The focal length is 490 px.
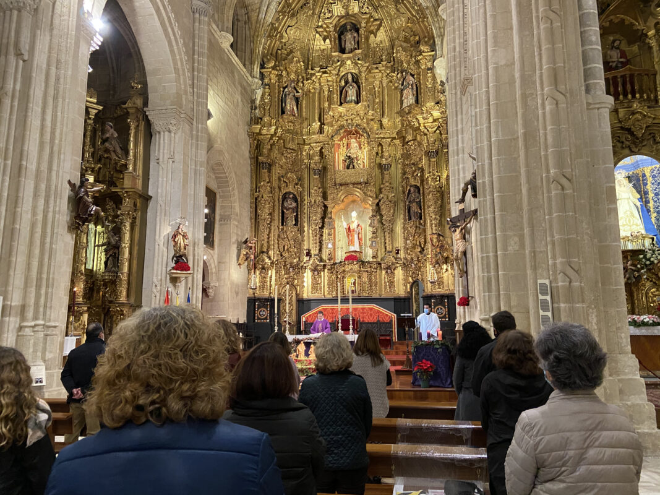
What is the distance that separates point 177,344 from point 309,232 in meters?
21.2

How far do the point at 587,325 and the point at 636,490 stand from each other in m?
4.45

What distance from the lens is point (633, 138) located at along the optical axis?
16.1m

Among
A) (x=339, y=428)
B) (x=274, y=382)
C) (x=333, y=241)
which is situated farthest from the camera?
(x=333, y=241)

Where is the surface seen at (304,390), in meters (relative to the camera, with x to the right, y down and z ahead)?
(-0.16, 0.93, 3.20)

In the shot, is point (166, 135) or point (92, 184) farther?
point (166, 135)

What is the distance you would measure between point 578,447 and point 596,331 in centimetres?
468

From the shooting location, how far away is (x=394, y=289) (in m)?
21.2

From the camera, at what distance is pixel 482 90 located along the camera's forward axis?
7629 mm

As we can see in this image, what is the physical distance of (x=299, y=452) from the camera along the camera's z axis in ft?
6.84

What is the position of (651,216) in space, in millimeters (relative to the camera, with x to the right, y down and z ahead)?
(10525, -1004, 16125)

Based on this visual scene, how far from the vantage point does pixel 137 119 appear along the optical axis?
48.6ft

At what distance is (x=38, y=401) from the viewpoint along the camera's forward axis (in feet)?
7.53

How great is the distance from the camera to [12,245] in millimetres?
8031

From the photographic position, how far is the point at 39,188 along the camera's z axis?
850 centimetres

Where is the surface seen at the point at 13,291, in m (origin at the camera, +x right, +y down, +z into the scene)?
(-5.12, 0.71, 7.96)

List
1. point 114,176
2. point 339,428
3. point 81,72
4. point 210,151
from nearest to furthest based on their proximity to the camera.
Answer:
point 339,428
point 81,72
point 114,176
point 210,151

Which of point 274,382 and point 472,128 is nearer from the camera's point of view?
point 274,382

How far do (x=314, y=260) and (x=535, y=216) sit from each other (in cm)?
1598

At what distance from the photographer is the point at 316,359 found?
3.25 metres

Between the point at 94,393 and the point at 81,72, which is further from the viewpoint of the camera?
the point at 81,72

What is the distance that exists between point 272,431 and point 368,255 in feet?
67.3

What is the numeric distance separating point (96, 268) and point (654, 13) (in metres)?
19.6
